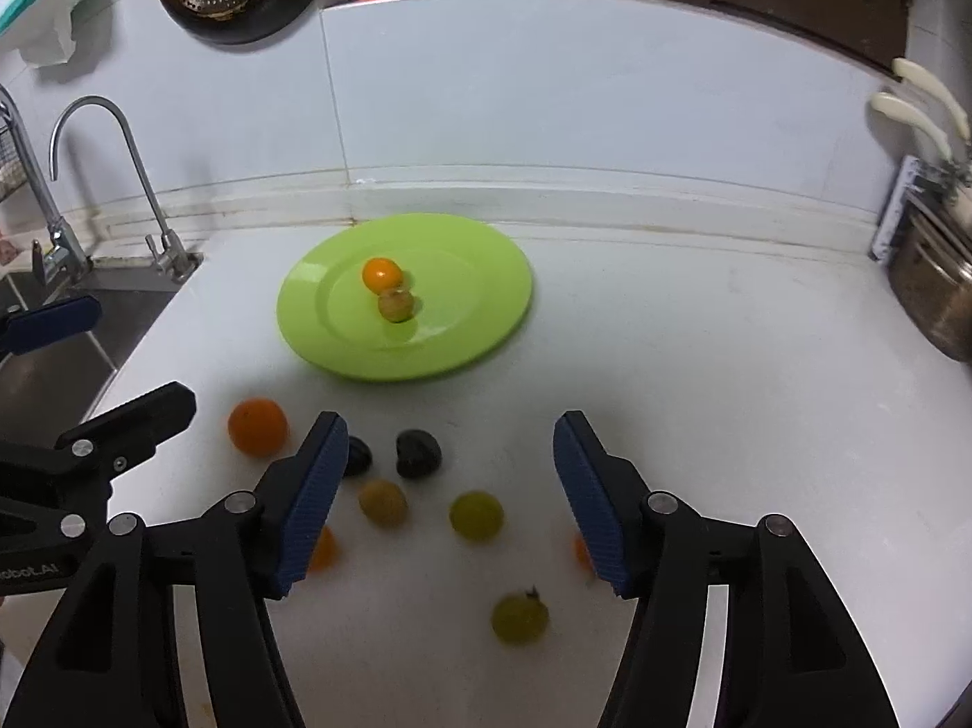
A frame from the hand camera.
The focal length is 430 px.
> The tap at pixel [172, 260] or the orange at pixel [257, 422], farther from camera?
the tap
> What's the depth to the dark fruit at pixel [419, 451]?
0.233 meters
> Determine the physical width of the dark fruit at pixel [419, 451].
0.025 meters
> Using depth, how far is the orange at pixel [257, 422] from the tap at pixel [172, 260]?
0.309 meters
